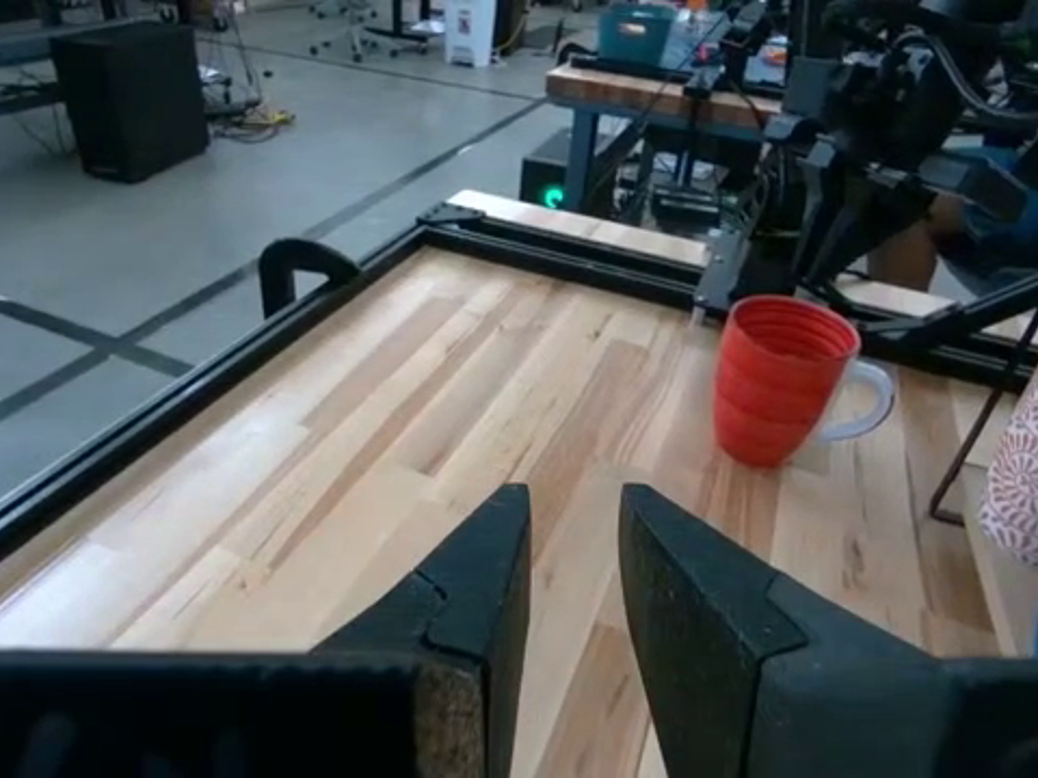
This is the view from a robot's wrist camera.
In an upside-down mirrored copy of this picture, flipped only top to bottom, which half holds the red mug: right or left?
right

Suppose you trimmed away the left half of the picture. Would most of the red mug remain?
yes

